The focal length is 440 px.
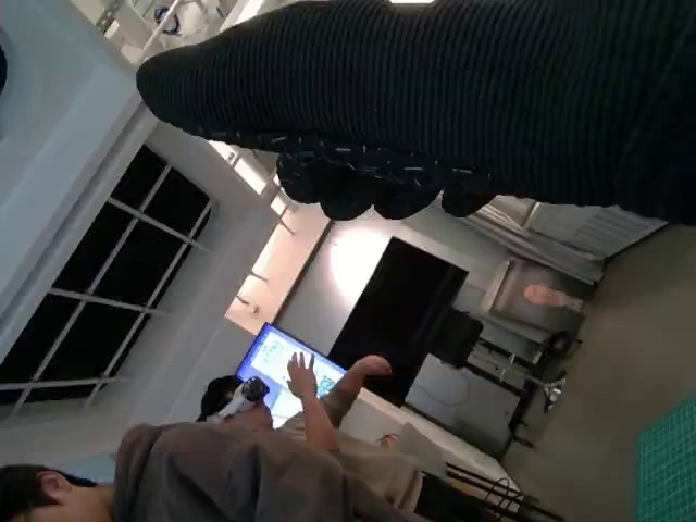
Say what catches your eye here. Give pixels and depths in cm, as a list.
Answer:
- glove [456,98]: 6.7 cm

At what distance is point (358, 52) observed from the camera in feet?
0.235

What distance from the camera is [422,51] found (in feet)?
0.223

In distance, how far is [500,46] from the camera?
0.063 metres

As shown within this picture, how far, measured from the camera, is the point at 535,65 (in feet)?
0.201

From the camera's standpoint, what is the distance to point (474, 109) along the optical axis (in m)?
0.066

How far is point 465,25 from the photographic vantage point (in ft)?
0.216

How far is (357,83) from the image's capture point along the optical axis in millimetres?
73
